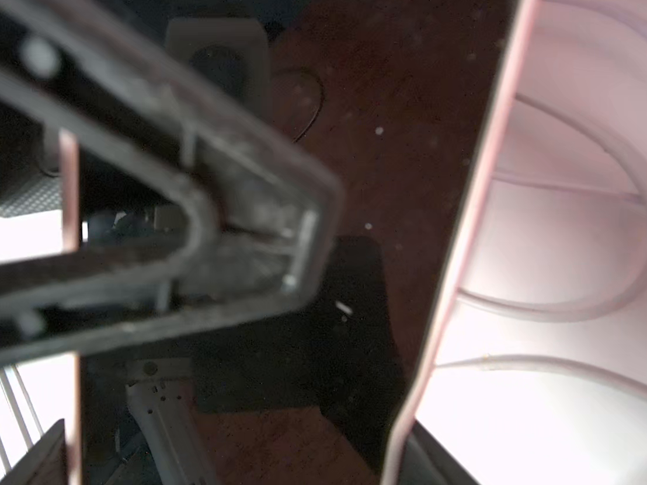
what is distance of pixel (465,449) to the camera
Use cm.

22.3

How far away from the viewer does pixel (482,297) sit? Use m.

0.229

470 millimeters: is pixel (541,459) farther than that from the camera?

No

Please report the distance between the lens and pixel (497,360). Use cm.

22.5

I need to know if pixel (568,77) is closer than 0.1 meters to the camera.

No

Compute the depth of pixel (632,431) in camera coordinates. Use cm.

21.3

